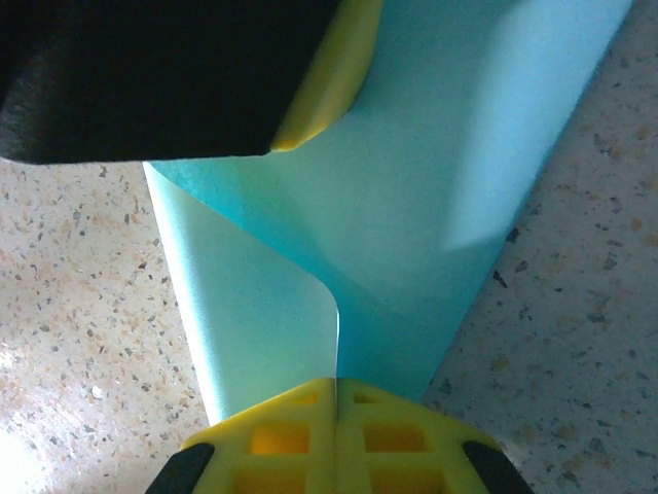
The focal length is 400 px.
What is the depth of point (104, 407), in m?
0.13
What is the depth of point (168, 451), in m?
0.12
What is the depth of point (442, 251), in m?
0.09
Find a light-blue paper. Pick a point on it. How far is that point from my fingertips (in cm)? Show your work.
Where the fingertips would meet: at (336, 400), depth ≈ 9.3 cm
Light-blue paper: at (385, 218), depth ≈ 9.7 cm
Ahead = object depth - fingertip depth = 9.7 - 9.3 = 0.4 cm
Right of the fingertips ≈ 1.2 cm
Down from the fingertips ≈ -4.2 cm
Distance = √(ahead² + right² + down²) = √(0.4² + 1.2² + (-4.2)²) = 4.4 cm
